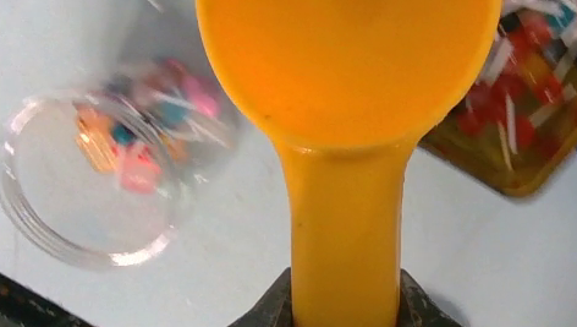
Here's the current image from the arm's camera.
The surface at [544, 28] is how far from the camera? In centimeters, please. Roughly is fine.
Approximately 26 cm.
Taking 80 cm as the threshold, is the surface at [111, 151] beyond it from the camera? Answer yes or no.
No
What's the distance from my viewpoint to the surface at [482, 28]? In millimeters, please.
Around 96 mm.
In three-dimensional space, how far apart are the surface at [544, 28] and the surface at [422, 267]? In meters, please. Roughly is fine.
Approximately 0.16 m.
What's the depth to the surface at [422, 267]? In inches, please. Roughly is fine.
It's 13 in away.
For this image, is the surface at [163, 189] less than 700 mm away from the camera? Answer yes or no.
Yes
